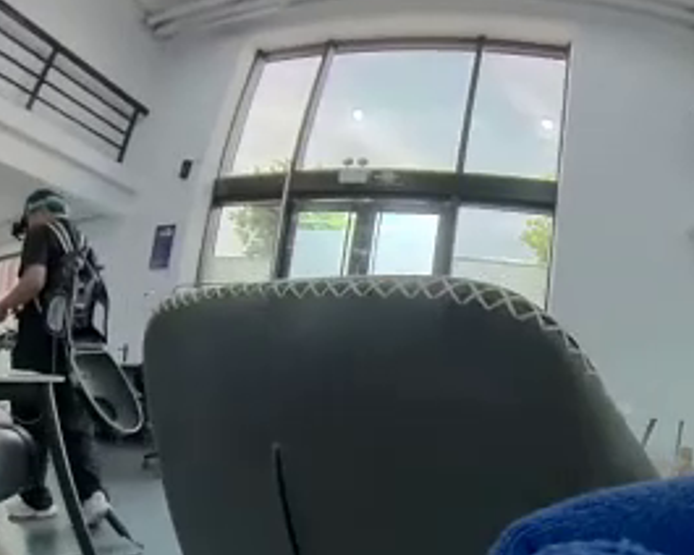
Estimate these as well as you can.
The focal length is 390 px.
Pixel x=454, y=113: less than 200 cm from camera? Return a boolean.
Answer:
False
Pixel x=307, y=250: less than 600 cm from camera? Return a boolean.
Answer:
True
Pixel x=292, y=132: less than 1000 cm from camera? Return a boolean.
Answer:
True
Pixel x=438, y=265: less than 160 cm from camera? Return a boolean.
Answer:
False
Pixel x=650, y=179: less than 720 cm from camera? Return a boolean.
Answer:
True
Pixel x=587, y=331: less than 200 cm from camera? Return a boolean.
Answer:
False
